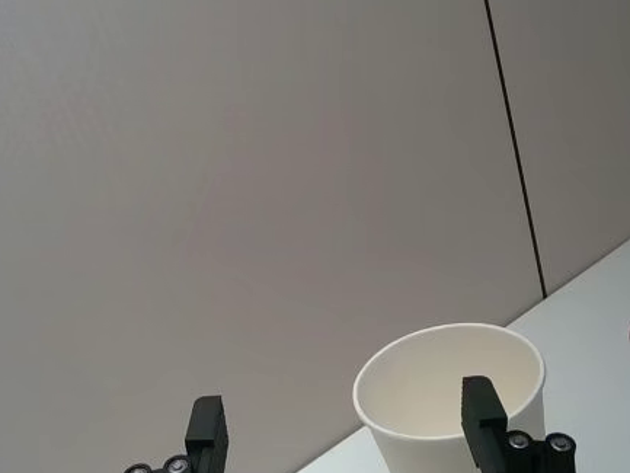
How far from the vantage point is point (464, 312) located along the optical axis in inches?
18.61

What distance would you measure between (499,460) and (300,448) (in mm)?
282

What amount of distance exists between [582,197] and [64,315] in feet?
1.479

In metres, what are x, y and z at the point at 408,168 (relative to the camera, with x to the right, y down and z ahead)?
(0.069, -0.051, 0.425)

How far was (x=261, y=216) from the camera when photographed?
36.9 centimetres

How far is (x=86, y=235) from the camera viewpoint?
316mm

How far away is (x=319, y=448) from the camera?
0.414 m

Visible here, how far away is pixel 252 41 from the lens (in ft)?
1.152

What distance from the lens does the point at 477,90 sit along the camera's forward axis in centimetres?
45.0

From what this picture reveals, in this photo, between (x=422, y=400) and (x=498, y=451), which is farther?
(x=422, y=400)

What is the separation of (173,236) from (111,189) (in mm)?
45

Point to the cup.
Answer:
[448, 437]

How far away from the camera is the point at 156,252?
33.7 centimetres

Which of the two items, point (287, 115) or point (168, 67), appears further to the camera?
point (287, 115)

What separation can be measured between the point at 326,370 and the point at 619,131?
37.2 cm

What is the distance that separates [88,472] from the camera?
33.0cm

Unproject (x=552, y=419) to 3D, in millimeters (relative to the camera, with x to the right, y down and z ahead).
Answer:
(159, 123, 386)

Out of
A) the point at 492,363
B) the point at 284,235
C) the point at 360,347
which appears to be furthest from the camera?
the point at 360,347
